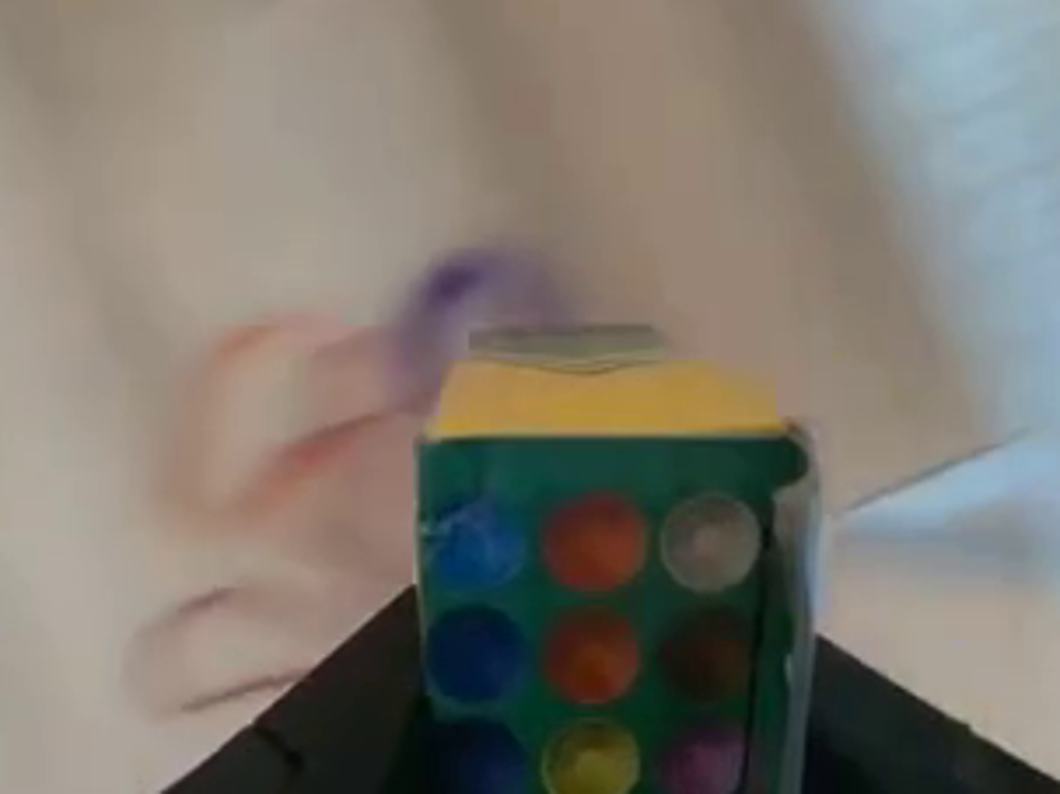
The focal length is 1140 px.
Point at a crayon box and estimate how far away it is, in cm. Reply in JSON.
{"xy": [596, 718], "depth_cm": 8.1}
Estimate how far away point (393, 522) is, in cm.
34.6
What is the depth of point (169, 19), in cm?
34.8
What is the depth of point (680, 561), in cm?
7.8
